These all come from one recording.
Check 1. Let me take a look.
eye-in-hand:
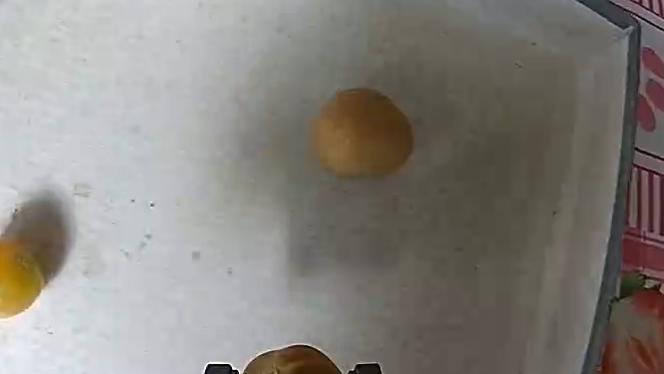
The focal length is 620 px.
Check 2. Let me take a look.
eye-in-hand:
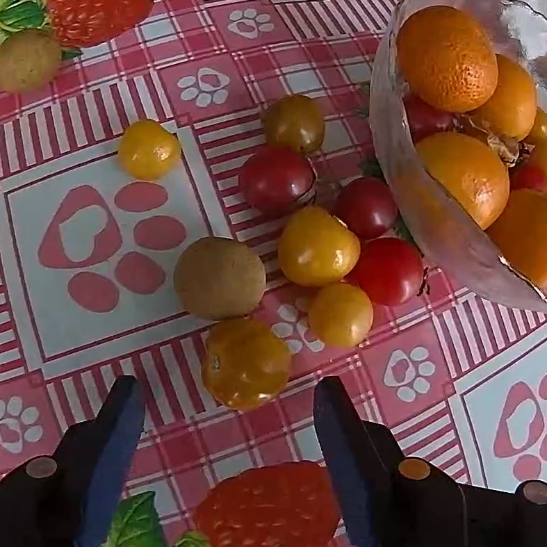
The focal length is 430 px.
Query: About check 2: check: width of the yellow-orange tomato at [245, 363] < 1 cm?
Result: No.
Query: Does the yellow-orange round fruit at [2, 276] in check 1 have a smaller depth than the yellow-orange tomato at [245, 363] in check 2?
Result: No.
